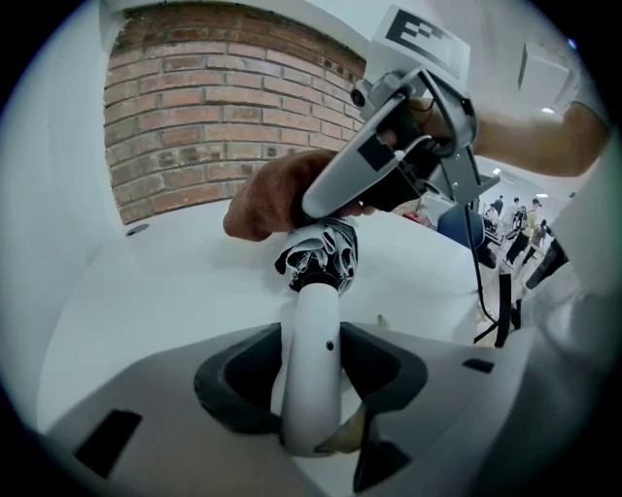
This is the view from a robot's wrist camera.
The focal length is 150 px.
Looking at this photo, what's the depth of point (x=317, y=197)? 101 mm, roughly.
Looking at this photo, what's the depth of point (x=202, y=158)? 338 mm, roughly.
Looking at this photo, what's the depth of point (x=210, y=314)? 126 mm, roughly.
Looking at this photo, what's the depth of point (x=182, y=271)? 167 mm, roughly.
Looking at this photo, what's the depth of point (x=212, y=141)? 328 mm, roughly.
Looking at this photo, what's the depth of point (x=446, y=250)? 272 mm, roughly.
